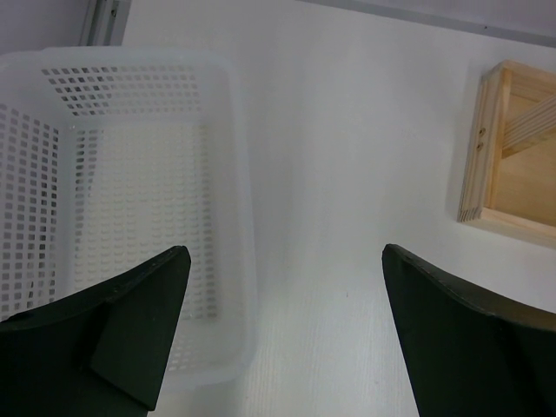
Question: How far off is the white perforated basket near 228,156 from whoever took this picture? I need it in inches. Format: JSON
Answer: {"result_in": 15.1}

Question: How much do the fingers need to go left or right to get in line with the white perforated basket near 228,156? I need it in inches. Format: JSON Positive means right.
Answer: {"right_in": -2.5}

